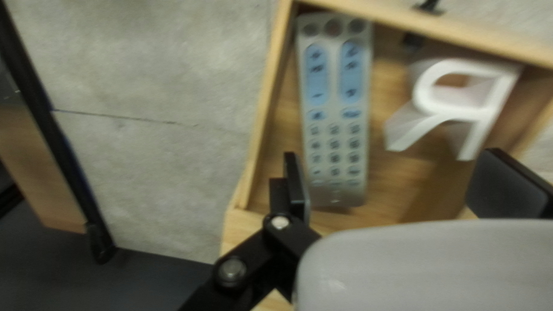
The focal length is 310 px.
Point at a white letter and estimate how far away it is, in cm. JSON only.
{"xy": [491, 112], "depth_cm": 18.9}
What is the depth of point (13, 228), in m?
0.713
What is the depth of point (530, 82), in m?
0.180
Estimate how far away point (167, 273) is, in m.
0.632
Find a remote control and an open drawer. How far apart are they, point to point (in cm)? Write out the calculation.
Remote control: at (334, 115), depth ≈ 23.0 cm
Open drawer: at (263, 115), depth ≈ 19.9 cm
Difference across the image ≈ 5.2 cm
Depth difference = 23.0 − 19.9 = 3.1 cm
Total distance = √(difference across the image² + depth difference²) = √(5.2² + 3.1²) = 6.1 cm
